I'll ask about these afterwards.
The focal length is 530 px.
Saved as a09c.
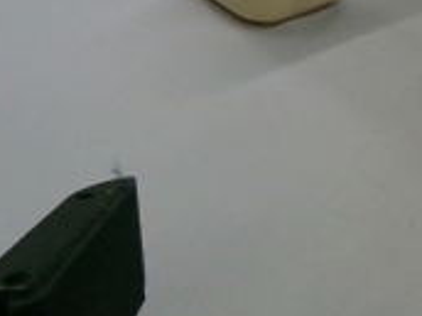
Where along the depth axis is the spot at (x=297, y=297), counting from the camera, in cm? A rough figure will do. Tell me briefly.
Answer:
Maybe 18 centimetres.
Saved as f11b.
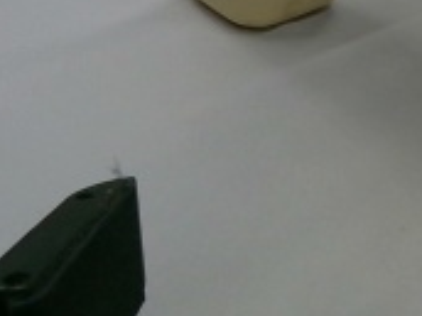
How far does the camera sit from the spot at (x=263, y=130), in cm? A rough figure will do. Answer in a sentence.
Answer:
The depth is 25 centimetres.
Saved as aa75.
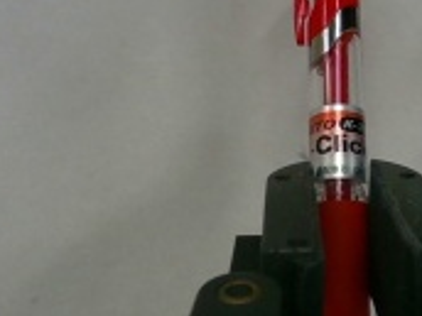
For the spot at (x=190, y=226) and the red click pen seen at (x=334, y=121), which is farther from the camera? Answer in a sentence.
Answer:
The spot at (x=190, y=226) is more distant.
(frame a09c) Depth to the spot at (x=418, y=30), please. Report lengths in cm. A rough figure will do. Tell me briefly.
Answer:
Maybe 32 centimetres.
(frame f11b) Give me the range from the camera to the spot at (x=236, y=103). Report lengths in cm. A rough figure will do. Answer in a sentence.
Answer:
It's 27 centimetres away.
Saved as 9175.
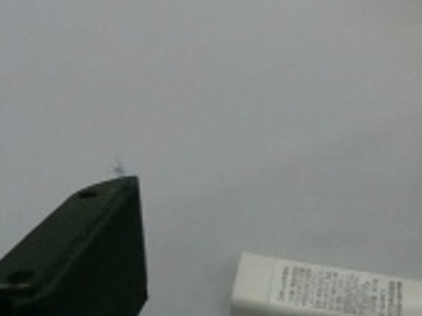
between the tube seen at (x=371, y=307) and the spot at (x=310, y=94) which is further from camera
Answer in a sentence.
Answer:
I think the spot at (x=310, y=94).
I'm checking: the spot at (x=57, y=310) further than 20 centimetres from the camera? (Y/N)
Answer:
N
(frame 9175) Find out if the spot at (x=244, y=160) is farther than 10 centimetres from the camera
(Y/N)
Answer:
Y
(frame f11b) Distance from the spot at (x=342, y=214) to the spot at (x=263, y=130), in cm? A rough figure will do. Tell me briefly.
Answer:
Around 6 centimetres, point to point.
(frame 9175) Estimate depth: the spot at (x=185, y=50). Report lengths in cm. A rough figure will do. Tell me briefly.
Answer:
Roughly 27 centimetres from the viewpoint.
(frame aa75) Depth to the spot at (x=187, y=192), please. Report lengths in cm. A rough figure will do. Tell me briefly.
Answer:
15 centimetres, roughly.
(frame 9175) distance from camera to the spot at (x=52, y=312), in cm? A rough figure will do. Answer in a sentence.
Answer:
I'd estimate 7 centimetres.
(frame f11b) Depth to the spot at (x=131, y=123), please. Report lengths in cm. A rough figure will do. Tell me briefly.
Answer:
Close to 26 centimetres.
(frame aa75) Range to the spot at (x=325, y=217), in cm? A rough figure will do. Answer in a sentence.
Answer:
The spot at (x=325, y=217) sits about 9 centimetres away.
